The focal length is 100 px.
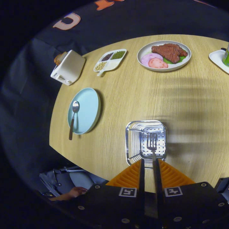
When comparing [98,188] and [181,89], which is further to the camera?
[181,89]

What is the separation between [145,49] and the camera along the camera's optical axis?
33.9 centimetres

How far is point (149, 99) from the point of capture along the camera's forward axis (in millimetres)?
295

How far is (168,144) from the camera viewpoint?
0.769 ft

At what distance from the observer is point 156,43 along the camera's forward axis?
315mm

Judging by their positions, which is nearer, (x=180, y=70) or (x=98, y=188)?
(x=98, y=188)

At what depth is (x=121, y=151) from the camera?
309 mm

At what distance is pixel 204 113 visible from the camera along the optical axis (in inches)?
7.68

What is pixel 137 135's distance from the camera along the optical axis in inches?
10.39

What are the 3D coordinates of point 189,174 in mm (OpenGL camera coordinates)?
(181, -188, -178)

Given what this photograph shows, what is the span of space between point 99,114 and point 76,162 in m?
0.288

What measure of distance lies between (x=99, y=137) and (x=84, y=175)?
551 mm

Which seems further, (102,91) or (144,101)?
(102,91)

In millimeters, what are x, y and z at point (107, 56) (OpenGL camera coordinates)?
(-64, 341, -465)

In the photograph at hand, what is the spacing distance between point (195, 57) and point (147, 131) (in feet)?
1.143

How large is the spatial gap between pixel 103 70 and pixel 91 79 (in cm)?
9.0

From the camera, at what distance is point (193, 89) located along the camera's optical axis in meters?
0.225
